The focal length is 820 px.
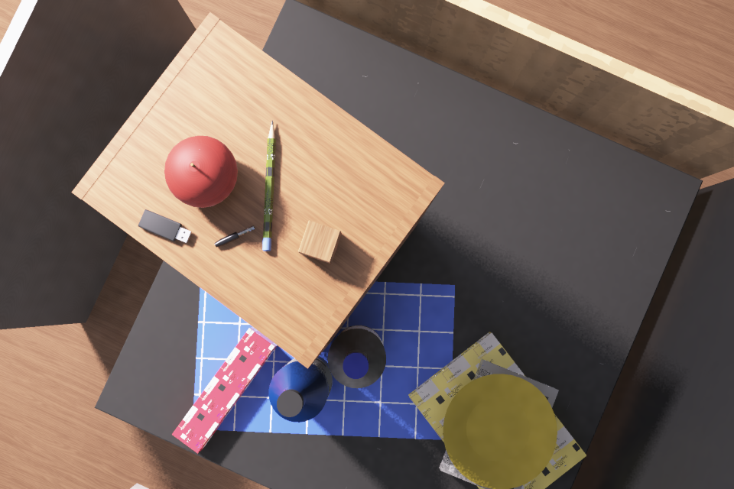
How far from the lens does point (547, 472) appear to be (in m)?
1.210

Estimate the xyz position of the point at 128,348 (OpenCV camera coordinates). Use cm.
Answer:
(-36.4, 15.8, 124.7)

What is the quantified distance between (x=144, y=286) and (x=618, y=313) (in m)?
1.178

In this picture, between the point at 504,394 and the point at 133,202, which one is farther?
the point at 504,394

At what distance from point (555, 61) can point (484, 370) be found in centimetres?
44.8

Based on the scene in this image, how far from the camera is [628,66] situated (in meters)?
1.060

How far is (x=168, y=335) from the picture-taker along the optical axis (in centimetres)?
124.9

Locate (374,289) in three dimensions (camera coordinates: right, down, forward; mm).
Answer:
(11, 68, 1253)

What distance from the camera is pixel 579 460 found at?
47.67 inches

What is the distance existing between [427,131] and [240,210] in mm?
536

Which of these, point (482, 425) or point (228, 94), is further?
point (482, 425)

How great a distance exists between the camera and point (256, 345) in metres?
1.210

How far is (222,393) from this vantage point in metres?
1.205

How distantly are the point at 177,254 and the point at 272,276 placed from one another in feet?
0.315

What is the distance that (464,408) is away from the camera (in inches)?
46.62

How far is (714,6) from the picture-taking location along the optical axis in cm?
202.7
